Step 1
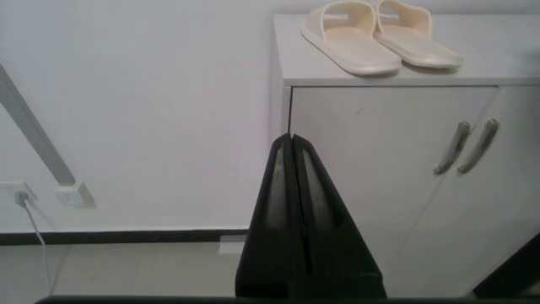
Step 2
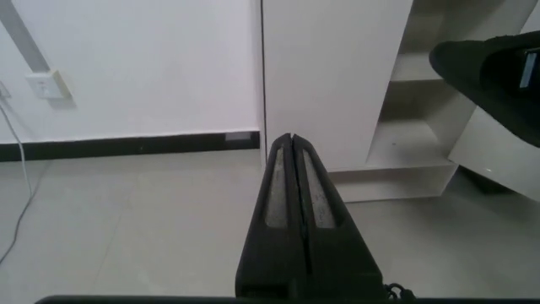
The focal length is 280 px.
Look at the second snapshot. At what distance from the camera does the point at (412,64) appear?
I'd estimate 19.5 inches.
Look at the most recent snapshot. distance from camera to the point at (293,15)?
Approximately 13.3 inches.
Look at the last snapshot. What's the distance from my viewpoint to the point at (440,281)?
Roughly 19.1 inches from the viewpoint.
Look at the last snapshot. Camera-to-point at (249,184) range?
I'd estimate 24.8 inches.
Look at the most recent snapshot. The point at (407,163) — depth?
21.3 inches.
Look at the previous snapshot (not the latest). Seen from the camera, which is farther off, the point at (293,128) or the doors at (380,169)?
the doors at (380,169)
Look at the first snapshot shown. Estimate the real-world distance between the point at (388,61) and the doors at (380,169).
About 4.9 inches, straight-line.
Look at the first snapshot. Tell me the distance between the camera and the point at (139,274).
Somewhere near 26.5 inches.
